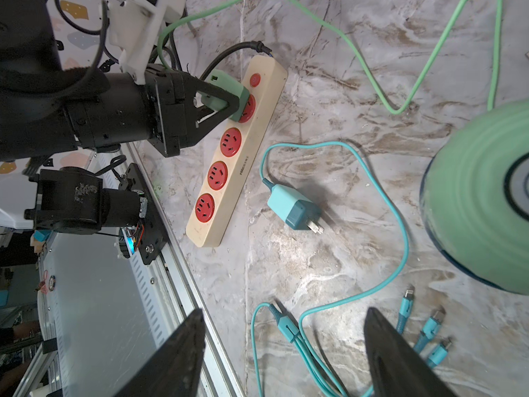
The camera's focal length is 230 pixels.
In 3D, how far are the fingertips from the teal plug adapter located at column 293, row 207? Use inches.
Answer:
5.3 inches.
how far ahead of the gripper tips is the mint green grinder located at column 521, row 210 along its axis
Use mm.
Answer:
15 millimeters.
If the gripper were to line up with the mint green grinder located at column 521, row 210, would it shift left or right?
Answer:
Right.
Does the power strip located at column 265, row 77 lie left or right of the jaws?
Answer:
Left.
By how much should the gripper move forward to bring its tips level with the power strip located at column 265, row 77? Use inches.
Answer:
10.0 inches.
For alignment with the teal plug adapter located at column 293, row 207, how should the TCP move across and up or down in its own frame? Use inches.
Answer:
Right: 0.2 inches and down: 1.1 inches.
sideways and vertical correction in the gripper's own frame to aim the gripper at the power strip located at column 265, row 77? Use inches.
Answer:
Left: 1.1 inches and up: 2.9 inches.
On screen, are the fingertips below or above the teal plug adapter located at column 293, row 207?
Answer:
Below.
